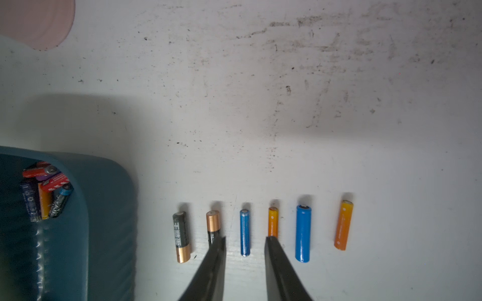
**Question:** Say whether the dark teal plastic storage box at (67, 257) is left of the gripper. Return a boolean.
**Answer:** true

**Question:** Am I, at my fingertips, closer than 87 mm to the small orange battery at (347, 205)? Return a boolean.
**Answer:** false

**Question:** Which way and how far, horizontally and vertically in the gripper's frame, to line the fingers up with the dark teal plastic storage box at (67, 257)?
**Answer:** 223 mm left / 124 mm down

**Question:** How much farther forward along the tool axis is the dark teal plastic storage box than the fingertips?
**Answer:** 71 mm

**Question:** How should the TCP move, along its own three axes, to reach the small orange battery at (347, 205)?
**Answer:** 100 mm right / 28 mm down / 60 mm forward

